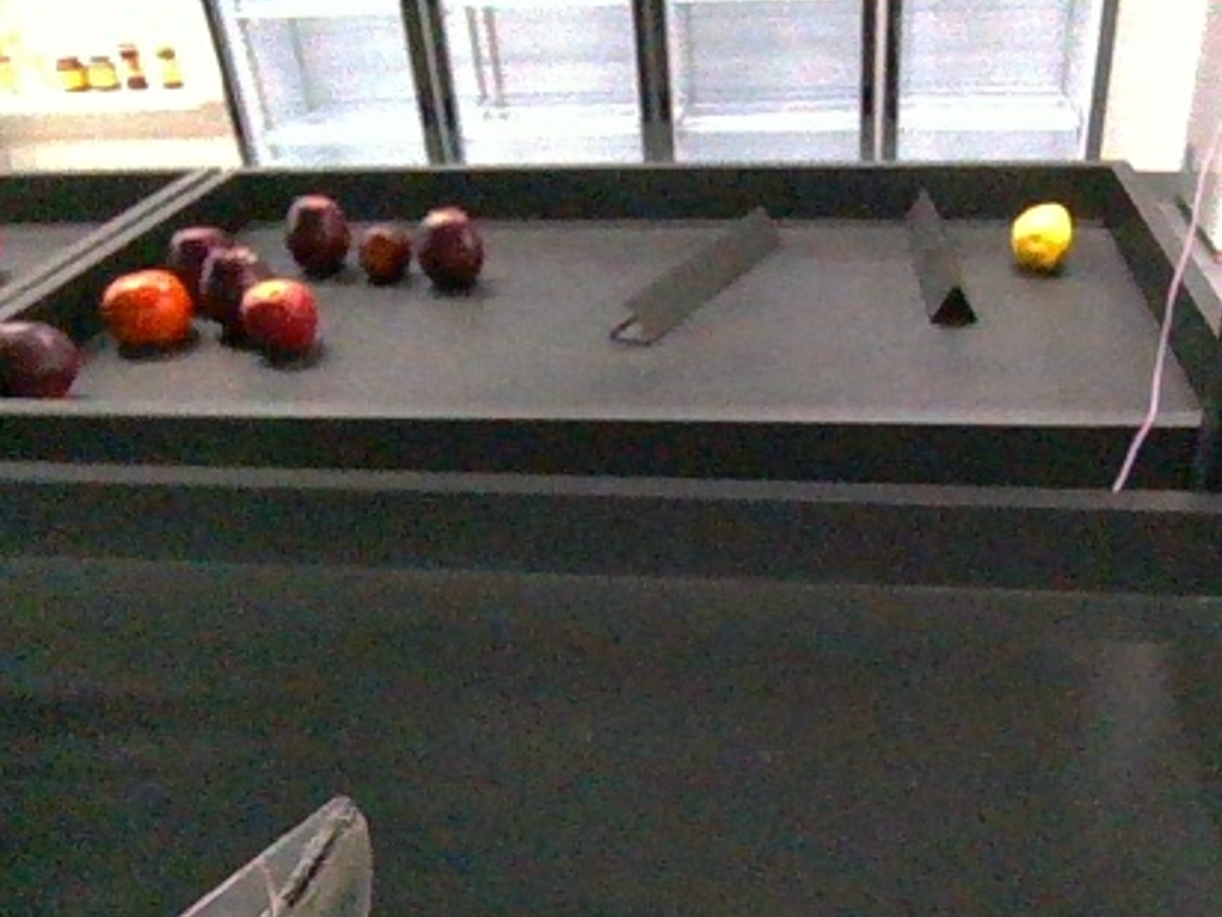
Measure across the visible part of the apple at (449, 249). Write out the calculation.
Physical span ≈ 9.0 cm
Edge pixels: (449, 209), (449, 289)
Apparent span = 289 - 209 = 80 px
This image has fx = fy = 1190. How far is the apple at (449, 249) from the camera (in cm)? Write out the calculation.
Distance from the camera = focal length × physical span / apparent span = 1190 × 9.0 / 80 = 133.9 cm
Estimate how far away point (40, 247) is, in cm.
153.5
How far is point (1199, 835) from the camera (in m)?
0.655
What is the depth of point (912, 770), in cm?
70.0
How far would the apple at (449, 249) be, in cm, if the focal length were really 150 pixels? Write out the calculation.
Distance from the camera = focal length × physical span / apparent span = 150 × 9.0 / 80 = 16.9 cm
